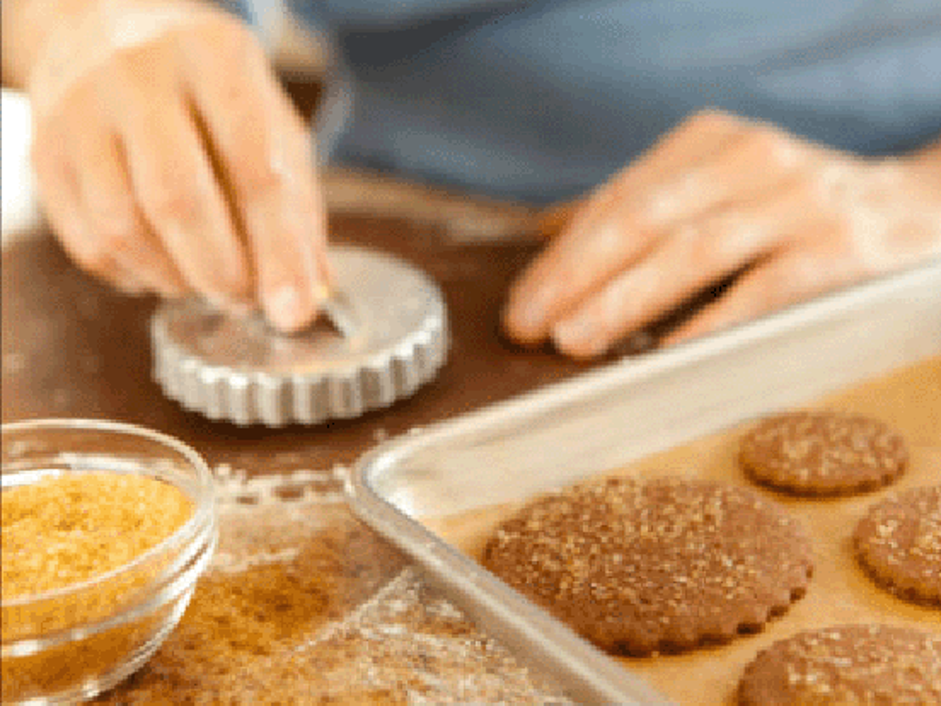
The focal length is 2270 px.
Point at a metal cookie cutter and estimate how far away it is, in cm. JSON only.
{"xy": [314, 360], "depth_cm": 68.3}
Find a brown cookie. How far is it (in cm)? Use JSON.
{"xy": [653, 560], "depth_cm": 60.3}
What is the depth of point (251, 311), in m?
0.710
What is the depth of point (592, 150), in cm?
90.7
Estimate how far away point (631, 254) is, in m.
0.746
